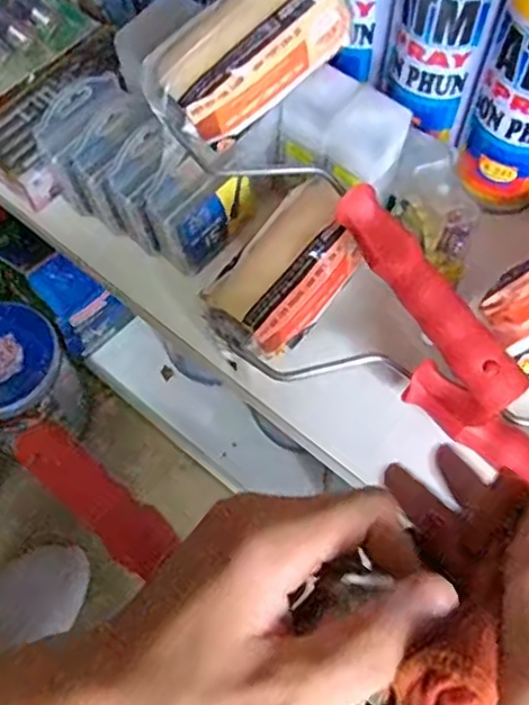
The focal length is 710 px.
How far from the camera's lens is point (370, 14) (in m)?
0.449

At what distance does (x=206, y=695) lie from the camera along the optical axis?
0.222 m

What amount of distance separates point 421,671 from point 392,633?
0.044 feet

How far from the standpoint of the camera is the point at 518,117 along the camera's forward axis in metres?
0.416

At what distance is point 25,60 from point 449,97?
11.63 inches

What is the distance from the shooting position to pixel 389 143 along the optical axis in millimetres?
414

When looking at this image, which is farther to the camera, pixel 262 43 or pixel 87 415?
pixel 87 415

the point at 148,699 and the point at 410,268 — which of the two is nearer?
the point at 148,699

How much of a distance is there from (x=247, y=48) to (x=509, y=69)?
150mm

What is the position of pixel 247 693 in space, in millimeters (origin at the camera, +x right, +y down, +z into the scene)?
(-5, 104, 219)

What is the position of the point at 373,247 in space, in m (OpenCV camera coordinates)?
(0.060, -0.058, 0.391)

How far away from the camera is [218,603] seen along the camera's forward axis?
22.6 centimetres

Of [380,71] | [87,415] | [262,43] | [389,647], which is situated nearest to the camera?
[389,647]

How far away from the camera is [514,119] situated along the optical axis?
419mm

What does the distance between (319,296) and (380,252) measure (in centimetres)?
5.4

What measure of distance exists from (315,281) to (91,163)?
0.169m

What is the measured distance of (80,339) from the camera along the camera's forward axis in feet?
2.400

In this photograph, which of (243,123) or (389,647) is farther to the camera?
(243,123)

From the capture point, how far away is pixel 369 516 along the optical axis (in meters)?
0.238

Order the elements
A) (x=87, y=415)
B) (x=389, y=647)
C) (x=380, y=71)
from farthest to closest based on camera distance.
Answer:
(x=87, y=415)
(x=380, y=71)
(x=389, y=647)

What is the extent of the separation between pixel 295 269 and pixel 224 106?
100 mm

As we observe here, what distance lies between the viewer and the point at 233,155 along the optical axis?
442 millimetres

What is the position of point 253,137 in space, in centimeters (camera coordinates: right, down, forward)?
(-0.7, -13.5, 44.1)
